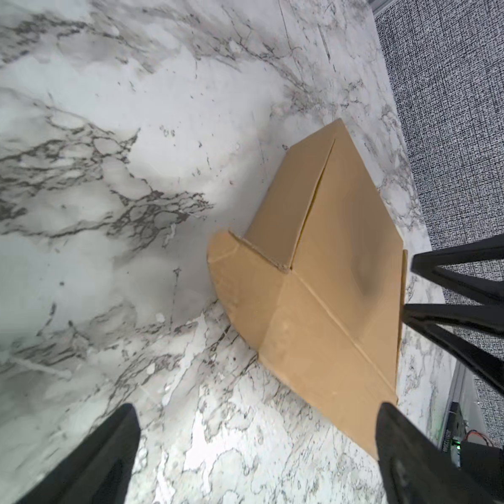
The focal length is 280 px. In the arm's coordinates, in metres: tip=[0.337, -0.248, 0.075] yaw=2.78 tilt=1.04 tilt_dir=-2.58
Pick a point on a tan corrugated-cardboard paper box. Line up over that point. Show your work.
Tan corrugated-cardboard paper box: pixel (308, 280)
Spot straight below the gripper: (252, 416)
Error right in the picture ~ 0.050 m
Error up in the picture ~ 0.052 m
Picture right, in the arm's axes = (cos(yaw), sin(yaw)) = (cos(2.78), sin(2.78)) = (-0.935, 0.354)
Picture up, in the arm's axes = (-sin(yaw), cos(yaw)) = (-0.354, -0.935)
Move = error right * picture right + error up * picture up = 0.050 * (-0.935, 0.354) + 0.052 * (-0.354, -0.935) = (-0.065, -0.031) m
Goal = tip + move = (0.337, -0.248) + (-0.065, -0.031) = (0.272, -0.279) m
Distance to move = sqrt((-0.065)**2 + (-0.031)**2) = 0.072 m
Lined up before the move (within 0.02 m)? 0.072 >= 0.02, so no
